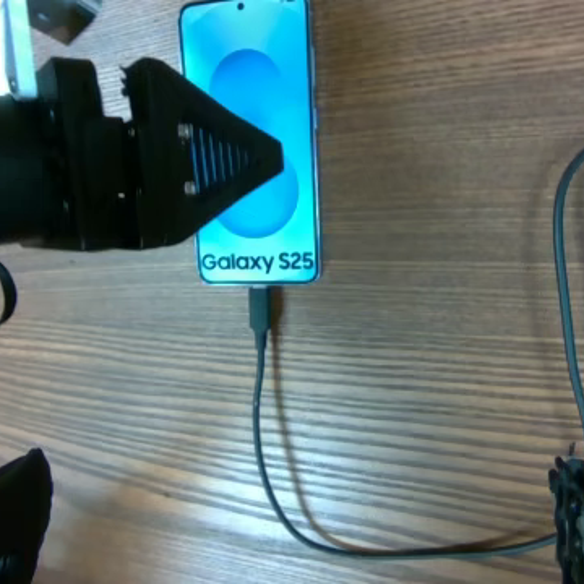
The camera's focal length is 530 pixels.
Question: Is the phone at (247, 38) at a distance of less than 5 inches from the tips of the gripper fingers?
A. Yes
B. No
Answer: B

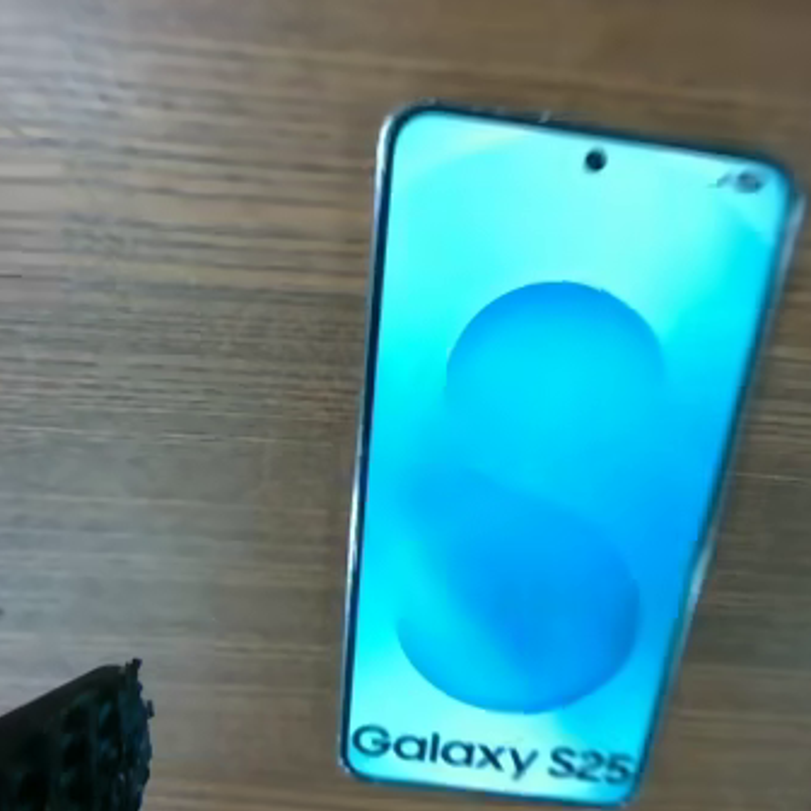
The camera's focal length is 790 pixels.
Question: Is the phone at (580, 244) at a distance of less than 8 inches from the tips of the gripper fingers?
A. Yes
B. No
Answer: A

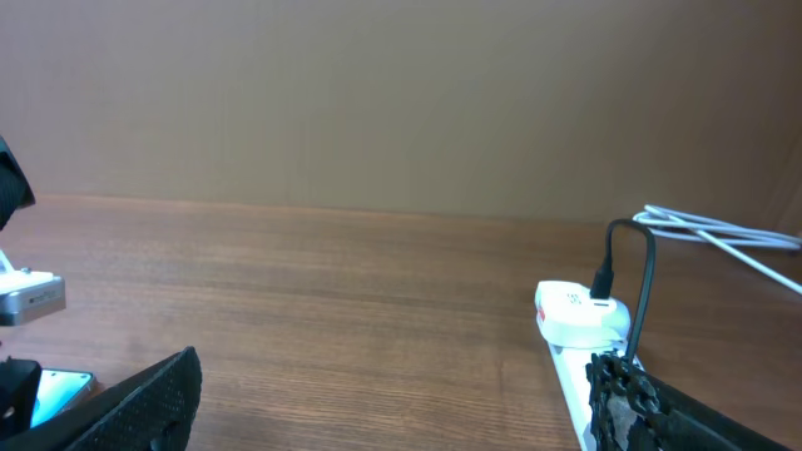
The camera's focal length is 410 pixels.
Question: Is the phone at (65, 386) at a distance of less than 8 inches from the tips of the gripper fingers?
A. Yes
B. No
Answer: B

